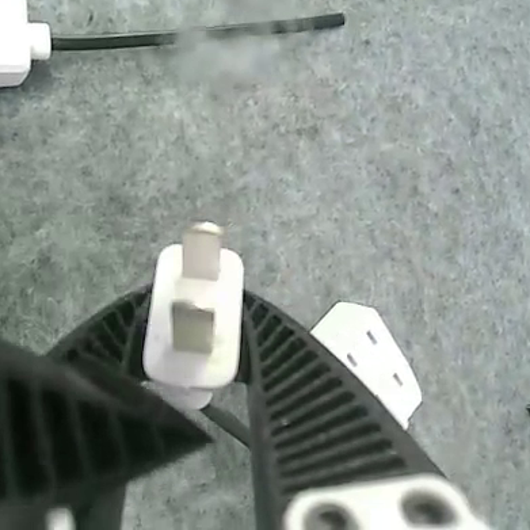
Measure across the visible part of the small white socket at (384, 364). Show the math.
True size ≈ 5.0 cm
Edges: (330, 309), (420, 401)
Size in the image = sqrt((420 - 330)^2 + (401 - 309)^2) = 129 px
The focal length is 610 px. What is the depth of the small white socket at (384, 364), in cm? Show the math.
Depth = focal length * true size / size in the image = 610 * 5.0 / 129 = 23.6 cm
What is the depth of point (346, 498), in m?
0.074
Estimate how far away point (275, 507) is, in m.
0.076
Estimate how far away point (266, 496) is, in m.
0.079
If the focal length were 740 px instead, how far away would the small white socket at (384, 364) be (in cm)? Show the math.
Depth = focal length * true size / size in the image = 740 * 5.0 / 129 = 28.7 cm
